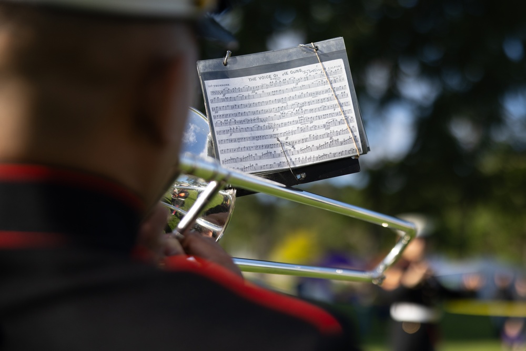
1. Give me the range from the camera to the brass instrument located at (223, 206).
42 inches.
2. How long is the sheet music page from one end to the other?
7 inches.
